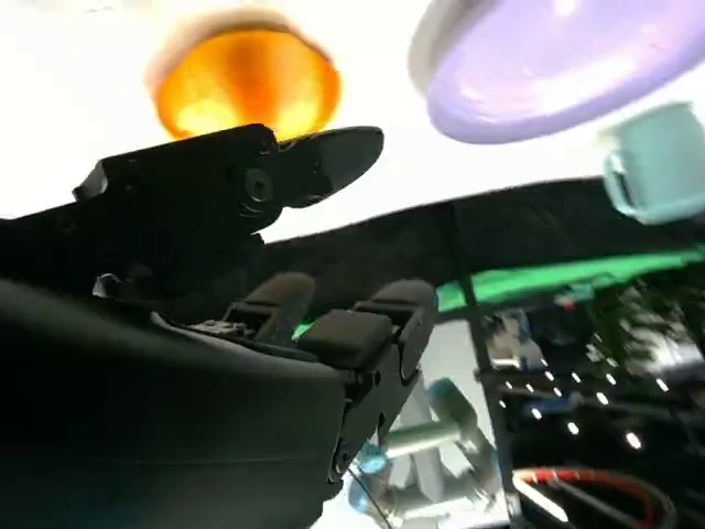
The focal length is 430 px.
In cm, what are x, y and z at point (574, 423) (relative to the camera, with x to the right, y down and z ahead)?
(229.2, 160.7, 443.2)

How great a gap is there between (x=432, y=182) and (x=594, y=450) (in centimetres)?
481.8

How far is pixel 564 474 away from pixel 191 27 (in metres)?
5.15

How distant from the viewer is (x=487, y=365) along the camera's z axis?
81.7 cm

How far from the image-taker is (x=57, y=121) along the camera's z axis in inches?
9.87

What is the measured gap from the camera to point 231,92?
0.750 feet

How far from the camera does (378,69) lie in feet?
0.85

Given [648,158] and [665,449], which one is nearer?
[648,158]

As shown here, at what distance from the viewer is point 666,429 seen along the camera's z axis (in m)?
3.99

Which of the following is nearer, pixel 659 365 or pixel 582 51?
pixel 582 51

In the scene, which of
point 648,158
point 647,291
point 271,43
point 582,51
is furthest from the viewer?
point 647,291

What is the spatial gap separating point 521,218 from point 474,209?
10.0cm

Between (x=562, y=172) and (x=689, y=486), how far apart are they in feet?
14.92

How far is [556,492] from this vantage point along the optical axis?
4249 millimetres

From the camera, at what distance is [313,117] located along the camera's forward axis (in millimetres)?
265

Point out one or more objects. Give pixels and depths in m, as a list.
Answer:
- plate (551, 72): 0.297 m

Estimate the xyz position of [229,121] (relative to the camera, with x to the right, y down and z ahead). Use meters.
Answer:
(-0.070, -0.083, 0.244)

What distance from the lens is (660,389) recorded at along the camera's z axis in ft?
13.55
